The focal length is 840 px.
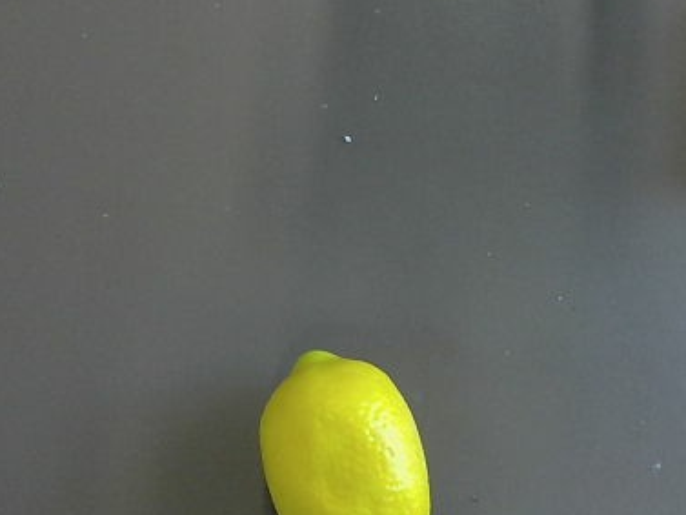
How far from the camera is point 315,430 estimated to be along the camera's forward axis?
319mm

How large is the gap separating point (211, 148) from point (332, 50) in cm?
7.3

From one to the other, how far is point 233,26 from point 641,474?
273mm

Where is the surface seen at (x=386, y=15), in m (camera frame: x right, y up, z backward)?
(0.021, 0.115, -0.391)

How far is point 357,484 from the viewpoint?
31.4cm

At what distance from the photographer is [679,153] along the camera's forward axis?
37.0 cm

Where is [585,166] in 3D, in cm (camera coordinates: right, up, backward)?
(11.0, 4.1, -37.4)

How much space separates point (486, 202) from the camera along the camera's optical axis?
378 millimetres

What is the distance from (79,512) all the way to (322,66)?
8.90 inches

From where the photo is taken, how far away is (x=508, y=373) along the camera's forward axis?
1.214 feet

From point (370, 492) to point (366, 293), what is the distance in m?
0.095

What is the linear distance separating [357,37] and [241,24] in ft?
0.185

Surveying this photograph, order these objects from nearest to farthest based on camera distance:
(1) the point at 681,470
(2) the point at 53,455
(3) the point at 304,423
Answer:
(3) the point at 304,423, (1) the point at 681,470, (2) the point at 53,455

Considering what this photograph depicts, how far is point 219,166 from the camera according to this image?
0.393 m

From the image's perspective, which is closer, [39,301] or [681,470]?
[681,470]

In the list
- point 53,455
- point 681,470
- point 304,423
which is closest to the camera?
point 304,423

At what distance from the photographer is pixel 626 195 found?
37.1 cm

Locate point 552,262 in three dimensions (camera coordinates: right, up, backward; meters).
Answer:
(0.093, -0.003, -0.372)

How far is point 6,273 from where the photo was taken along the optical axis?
1.313ft

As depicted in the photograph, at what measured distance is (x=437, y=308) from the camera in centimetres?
37.6

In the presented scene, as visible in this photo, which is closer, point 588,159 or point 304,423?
point 304,423

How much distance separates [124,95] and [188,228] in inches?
2.82

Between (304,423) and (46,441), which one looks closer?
(304,423)
